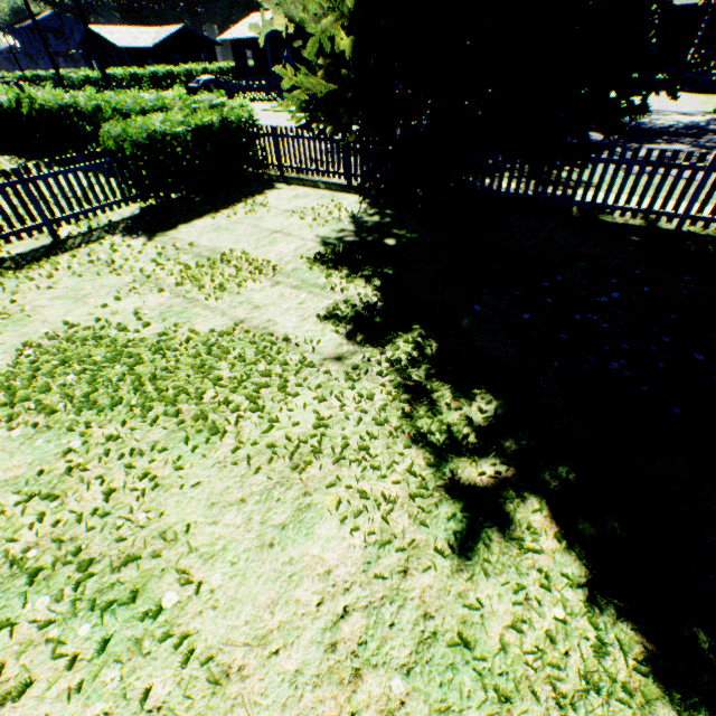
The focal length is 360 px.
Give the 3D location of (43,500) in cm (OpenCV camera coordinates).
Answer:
(-269, 122, 305)

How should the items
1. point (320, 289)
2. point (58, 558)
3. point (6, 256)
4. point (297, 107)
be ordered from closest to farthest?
point (58, 558)
point (320, 289)
point (297, 107)
point (6, 256)

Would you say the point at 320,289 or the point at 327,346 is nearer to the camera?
the point at 327,346

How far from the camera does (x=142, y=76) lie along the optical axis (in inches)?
1693

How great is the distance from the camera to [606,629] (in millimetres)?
2246

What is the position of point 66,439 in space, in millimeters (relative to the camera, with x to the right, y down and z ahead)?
(-2891, 804, 3551)

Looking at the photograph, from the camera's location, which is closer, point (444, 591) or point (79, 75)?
point (444, 591)

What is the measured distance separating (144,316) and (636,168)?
13.1 m

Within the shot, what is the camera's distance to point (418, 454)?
3.26m

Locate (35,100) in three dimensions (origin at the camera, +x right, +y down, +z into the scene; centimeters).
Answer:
(-1230, -983, 1364)

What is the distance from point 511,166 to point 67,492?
9184 millimetres

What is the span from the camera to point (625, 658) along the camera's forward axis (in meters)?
2.10

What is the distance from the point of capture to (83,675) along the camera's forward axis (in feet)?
7.12

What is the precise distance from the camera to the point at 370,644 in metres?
2.23

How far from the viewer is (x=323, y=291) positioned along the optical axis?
5578 millimetres

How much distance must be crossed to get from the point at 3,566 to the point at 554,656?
3.85m

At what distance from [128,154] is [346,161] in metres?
5.13

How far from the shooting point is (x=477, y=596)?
2371mm

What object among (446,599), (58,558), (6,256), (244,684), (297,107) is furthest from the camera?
(6,256)

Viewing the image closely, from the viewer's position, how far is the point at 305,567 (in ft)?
8.46

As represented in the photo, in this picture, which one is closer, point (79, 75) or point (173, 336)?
point (173, 336)

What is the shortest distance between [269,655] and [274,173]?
1204cm

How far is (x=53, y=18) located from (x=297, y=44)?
104m
